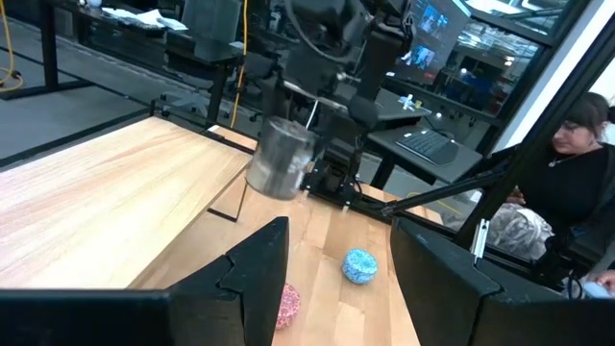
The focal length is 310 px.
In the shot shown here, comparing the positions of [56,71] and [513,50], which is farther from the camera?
[513,50]

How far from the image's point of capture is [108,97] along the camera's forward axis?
107.77 inches

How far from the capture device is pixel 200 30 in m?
2.72

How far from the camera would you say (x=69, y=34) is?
11.386 ft

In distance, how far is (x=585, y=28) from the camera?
9.610 feet

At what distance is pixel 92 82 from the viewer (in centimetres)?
288.2

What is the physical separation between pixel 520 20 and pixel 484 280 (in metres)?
4.11

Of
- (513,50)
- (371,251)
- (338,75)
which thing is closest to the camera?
(338,75)

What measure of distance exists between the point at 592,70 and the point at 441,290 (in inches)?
28.37

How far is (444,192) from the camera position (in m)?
0.74

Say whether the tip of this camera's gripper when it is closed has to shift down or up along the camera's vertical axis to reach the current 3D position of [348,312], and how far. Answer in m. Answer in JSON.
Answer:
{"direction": "down", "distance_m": 0.205}

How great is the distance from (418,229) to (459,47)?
3.94 metres

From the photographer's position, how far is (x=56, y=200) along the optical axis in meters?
0.32

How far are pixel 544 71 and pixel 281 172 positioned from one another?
12.843 feet

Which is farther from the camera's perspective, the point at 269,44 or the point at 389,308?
the point at 269,44

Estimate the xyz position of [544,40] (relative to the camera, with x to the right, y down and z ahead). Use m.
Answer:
(2.432, -1.409, 3.195)

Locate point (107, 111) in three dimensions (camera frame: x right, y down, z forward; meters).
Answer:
(-1.667, -0.538, 2.531)

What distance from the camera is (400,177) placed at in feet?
5.88

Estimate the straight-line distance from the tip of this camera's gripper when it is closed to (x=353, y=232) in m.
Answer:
0.62

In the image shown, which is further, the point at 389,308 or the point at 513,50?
the point at 513,50

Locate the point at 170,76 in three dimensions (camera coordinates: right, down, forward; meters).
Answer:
(-1.576, -1.130, 3.493)

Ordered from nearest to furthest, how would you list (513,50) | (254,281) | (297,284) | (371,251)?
(254,281) < (297,284) < (371,251) < (513,50)

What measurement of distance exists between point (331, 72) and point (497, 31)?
3.76m

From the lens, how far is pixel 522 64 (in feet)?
10.96

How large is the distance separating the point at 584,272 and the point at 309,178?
0.70 metres

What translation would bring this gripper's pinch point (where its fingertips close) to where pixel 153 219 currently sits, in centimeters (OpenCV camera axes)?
(-18.4, 2.9, 23.4)

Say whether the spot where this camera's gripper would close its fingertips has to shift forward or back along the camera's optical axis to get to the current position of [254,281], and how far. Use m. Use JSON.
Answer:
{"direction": "back", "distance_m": 0.045}
